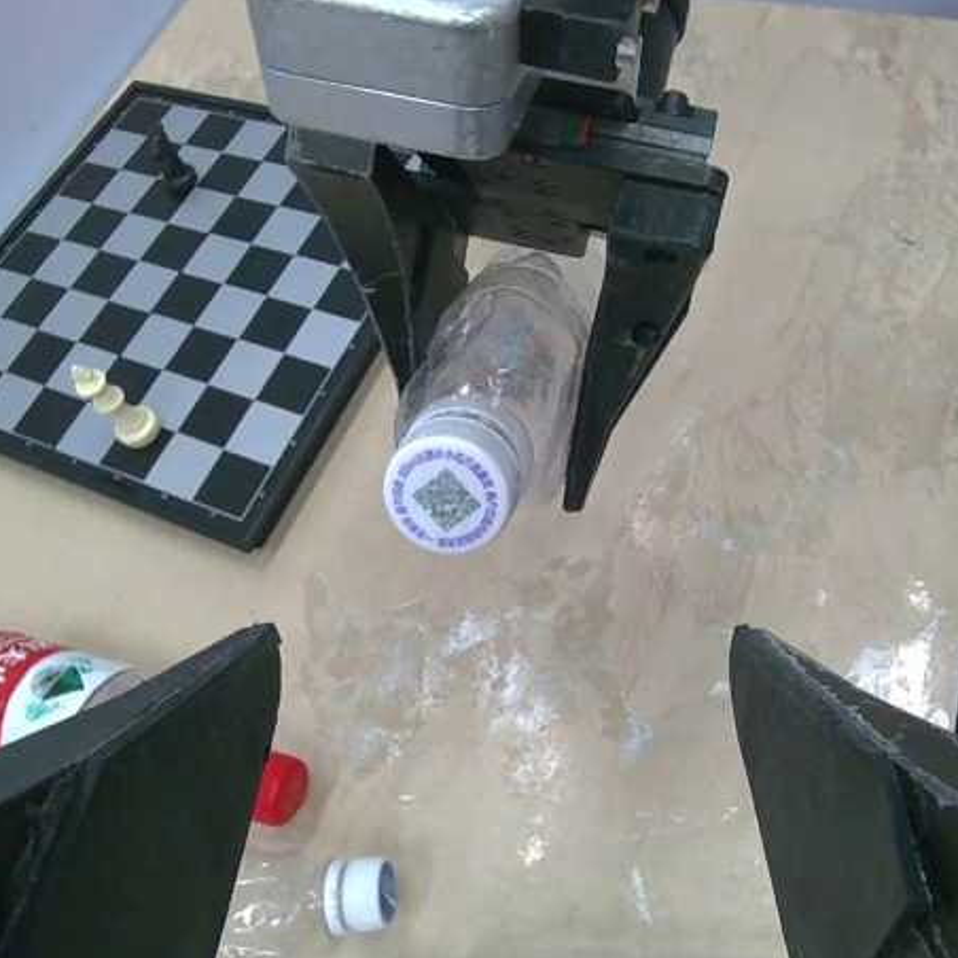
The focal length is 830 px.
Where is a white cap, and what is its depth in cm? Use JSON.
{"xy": [361, 884], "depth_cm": 34.6}
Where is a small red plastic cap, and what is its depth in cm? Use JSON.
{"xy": [282, 795], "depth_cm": 37.2}
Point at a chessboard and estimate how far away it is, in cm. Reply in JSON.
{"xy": [217, 304], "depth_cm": 53.0}
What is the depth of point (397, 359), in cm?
23.8
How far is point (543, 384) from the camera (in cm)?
21.6
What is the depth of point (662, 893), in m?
0.368
